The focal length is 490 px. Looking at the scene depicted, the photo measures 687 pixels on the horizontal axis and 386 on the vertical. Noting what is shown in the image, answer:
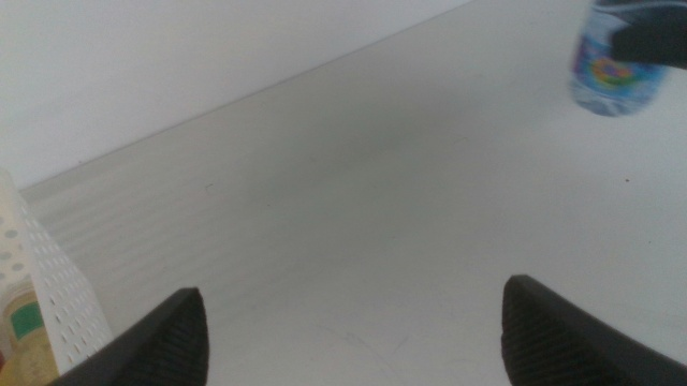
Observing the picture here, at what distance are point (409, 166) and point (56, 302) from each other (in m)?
0.336

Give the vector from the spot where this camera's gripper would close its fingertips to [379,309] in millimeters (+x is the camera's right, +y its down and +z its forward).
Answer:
(26, 66, 285)

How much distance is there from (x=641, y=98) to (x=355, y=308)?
27.1 cm

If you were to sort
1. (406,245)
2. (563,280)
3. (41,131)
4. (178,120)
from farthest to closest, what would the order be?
(178,120)
(41,131)
(406,245)
(563,280)

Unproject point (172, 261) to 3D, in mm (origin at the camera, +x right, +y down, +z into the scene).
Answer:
(-164, 65, 468)

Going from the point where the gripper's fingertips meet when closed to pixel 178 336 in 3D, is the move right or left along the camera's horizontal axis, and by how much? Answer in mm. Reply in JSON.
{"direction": "left", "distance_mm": 38}

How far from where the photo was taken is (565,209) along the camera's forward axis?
0.444 metres

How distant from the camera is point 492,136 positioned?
20.54 inches

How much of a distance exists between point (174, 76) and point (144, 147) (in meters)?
0.096

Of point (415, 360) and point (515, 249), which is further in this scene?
point (515, 249)

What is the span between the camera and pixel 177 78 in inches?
21.29

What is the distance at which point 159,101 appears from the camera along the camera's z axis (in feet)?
1.811

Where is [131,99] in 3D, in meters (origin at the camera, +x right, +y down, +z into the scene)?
(-0.231, -0.103, 0.533)

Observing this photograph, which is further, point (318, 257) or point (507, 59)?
point (507, 59)

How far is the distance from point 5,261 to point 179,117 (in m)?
0.247

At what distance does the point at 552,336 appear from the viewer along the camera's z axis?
94 mm

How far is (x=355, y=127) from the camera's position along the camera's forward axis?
0.560 meters

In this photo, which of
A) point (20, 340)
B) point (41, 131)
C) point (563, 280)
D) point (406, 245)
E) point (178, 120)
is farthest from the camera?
point (178, 120)

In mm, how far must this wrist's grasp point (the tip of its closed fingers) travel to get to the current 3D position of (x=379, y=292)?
301

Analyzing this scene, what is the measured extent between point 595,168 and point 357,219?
234 millimetres

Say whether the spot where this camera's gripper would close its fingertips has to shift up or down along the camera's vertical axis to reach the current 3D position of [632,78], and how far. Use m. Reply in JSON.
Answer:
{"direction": "up", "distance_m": 0.111}

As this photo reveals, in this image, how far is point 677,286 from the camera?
38.0cm

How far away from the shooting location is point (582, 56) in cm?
36.9

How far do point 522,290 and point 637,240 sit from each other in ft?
1.217

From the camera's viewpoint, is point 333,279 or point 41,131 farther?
point 41,131

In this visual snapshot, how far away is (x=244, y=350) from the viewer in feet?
1.300

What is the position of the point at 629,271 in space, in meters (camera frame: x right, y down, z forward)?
(0.231, 0.064, 0.394)
